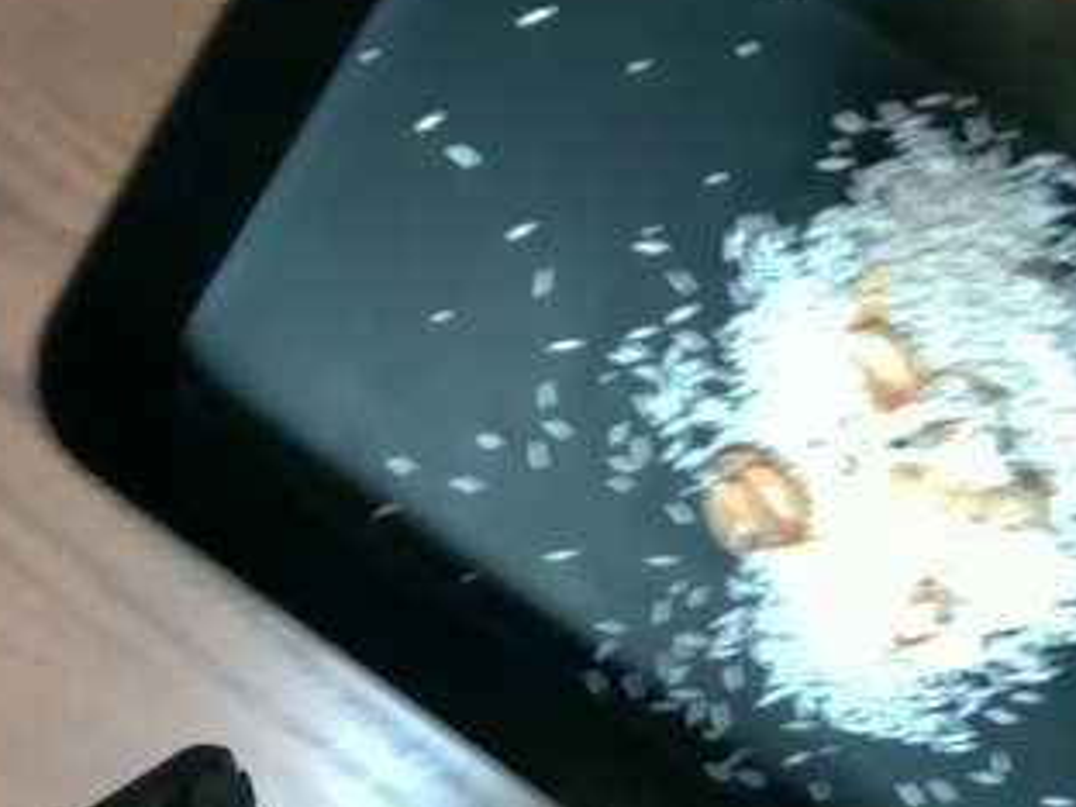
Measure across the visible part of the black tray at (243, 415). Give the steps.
True size ≈ 19.3 cm
Edge pixels: (510, 761), (1035, 17)
Apparent size = sqrt((1035 - 510)^2 + (761 - 17)^2) = 911 px
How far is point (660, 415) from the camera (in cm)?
26.8
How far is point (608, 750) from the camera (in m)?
0.272
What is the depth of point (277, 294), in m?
0.276
